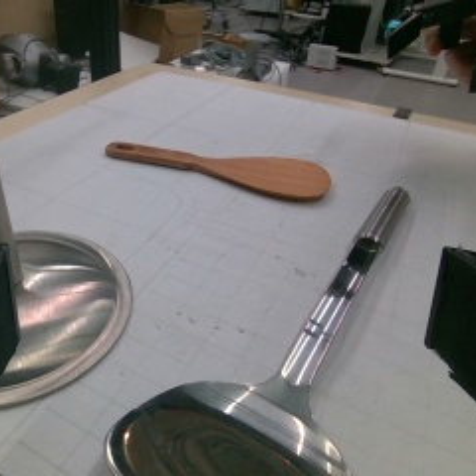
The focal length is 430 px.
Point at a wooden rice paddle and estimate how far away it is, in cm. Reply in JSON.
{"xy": [290, 179], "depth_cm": 40.1}
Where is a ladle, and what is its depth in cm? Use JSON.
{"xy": [217, 429], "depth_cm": 19.0}
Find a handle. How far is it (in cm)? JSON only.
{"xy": [300, 369], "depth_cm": 23.7}
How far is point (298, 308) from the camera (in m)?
0.276
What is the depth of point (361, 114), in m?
0.583
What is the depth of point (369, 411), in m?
0.218
